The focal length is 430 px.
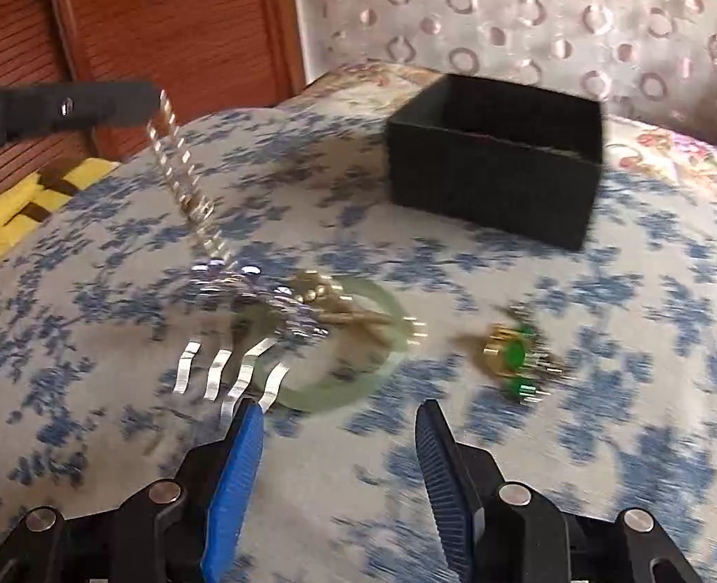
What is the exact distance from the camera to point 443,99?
0.303 meters

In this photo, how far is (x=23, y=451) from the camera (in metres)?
0.150

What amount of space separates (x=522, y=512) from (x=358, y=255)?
0.179m

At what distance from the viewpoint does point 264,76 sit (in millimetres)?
1229

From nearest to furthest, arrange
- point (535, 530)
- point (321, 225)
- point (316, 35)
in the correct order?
point (535, 530), point (321, 225), point (316, 35)

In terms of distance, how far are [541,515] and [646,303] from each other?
0.573 feet

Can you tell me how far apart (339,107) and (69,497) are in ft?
3.762

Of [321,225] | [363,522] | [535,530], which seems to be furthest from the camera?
[321,225]

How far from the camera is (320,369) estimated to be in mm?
181

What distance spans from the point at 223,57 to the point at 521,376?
3.972 ft

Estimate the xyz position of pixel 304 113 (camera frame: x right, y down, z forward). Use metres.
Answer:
(-0.054, -0.184, 0.414)

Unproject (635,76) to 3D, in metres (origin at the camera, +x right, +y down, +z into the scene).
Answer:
(1.280, -0.989, 1.478)

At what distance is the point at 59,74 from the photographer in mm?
654

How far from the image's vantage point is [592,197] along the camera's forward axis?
19.8 cm

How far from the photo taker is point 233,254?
245mm

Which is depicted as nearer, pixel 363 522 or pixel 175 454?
pixel 363 522

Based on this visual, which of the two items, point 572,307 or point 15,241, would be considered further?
point 15,241

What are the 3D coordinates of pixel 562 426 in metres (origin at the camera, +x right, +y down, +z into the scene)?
(0.081, 0.052, 0.149)

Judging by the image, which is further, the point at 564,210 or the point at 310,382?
the point at 564,210

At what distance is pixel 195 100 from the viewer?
39.89 inches

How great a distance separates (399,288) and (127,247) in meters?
0.189

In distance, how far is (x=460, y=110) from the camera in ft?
1.038

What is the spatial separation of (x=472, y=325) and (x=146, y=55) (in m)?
1.021
